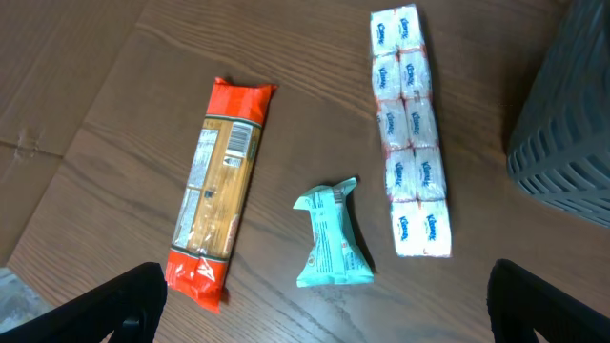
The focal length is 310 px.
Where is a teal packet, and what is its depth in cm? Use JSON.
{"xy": [335, 266], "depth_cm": 34.4}
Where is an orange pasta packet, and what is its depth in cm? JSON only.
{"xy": [227, 144], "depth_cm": 40.5}
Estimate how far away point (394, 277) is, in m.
0.359
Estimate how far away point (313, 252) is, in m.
0.350
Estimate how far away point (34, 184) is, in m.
0.497
